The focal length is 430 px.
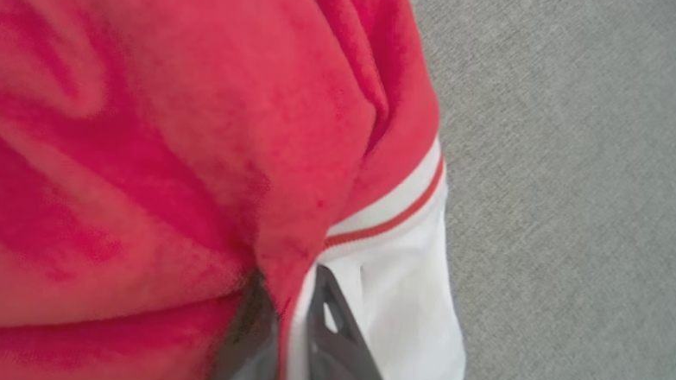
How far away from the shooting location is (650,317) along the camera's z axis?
0.573 ft

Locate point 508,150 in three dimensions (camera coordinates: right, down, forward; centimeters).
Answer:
(6.4, -1.5, 16.6)

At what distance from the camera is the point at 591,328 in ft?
0.542

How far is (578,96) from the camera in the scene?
0.182 meters

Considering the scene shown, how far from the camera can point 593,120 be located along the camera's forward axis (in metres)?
0.182

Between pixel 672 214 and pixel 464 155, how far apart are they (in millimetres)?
101

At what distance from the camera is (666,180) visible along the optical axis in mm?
189

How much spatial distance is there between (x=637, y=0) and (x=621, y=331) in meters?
0.148

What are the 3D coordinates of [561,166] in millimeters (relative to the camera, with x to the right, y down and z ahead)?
(87, -9, 173)

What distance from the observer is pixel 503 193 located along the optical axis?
0.534 feet

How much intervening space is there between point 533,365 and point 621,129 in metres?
0.105

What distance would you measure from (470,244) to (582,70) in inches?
3.66

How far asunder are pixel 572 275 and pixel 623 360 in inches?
1.58

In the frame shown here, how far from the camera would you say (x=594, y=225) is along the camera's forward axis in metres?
0.173

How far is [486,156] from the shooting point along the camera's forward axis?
6.43 inches

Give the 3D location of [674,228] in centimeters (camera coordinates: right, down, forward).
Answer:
(14.1, 1.6, 18.6)

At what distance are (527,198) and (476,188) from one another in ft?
0.072

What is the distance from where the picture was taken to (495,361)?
15.0 cm
